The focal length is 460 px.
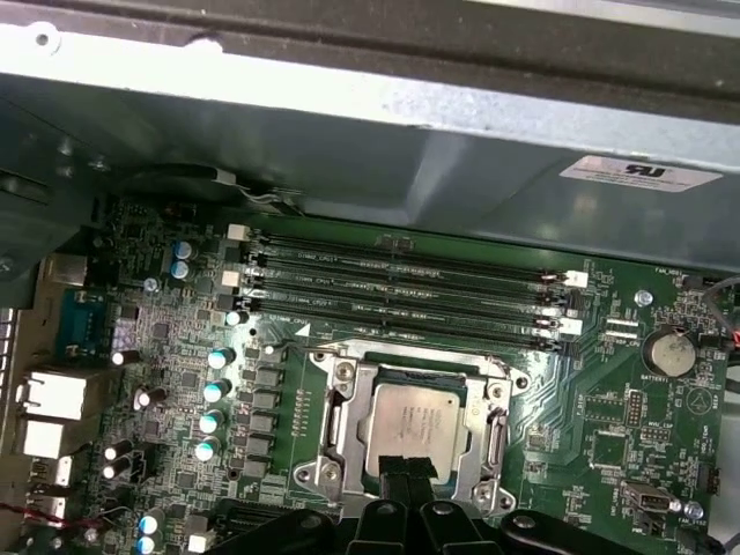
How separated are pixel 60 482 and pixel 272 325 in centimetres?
11.2

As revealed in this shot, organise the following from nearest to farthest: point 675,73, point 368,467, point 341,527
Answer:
point 675,73 → point 341,527 → point 368,467

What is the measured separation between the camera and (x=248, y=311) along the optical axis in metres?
0.210

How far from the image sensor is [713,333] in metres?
0.212

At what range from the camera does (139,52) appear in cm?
6.5

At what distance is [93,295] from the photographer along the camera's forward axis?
8.23 inches

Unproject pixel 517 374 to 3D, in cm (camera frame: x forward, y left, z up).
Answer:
(21.1, -6.9, -4.1)

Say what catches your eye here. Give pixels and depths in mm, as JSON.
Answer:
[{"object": "coin battery", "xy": [668, 350], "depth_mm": 207}, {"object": "cpu cover", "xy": [338, 429], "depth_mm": 205}]

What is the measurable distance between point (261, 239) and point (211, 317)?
0.043 m

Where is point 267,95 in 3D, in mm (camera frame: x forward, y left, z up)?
(65, 14, 27)

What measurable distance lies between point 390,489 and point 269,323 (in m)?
0.104

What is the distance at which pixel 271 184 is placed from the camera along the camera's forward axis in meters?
0.184

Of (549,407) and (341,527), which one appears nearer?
(341,527)

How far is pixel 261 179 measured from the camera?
17.9 cm

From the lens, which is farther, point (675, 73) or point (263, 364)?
point (263, 364)

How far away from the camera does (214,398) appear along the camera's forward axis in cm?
20.3

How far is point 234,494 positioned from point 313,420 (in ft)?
0.165

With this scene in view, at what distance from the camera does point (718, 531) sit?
0.224 metres
